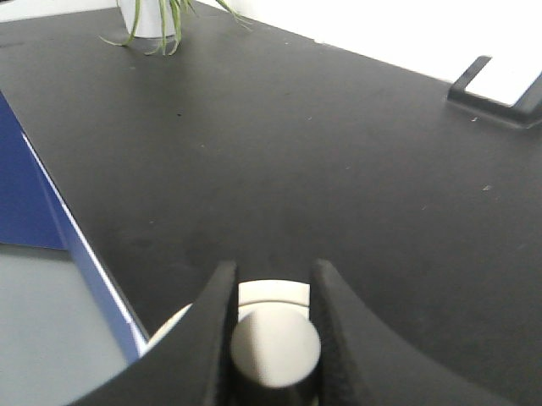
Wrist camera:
The spot at pixel (x=319, y=369) nearer to the lens than the spot at pixel (x=138, y=392)? Answer: No.
Which lies at a shorter distance from the camera: the spot at pixel (x=168, y=337) or the spot at pixel (x=395, y=17)? Answer: The spot at pixel (x=168, y=337) is nearer the lens.
The spot at pixel (x=49, y=293) vs the spot at pixel (x=29, y=66), which is nearer the lens? Answer: Should be the spot at pixel (x=29, y=66).
